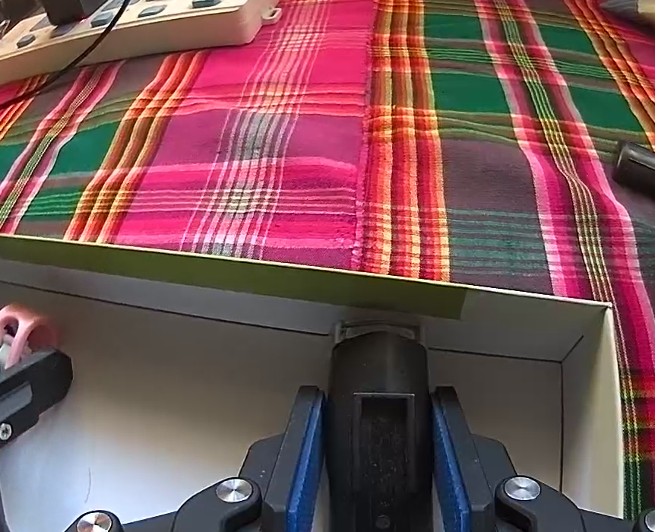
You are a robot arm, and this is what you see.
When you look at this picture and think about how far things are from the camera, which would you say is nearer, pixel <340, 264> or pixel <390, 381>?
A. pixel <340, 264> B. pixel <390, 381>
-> B
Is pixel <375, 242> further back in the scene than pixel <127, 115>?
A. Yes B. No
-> B
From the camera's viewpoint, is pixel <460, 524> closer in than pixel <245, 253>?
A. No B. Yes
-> B
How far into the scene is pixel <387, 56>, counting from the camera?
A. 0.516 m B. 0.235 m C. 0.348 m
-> B
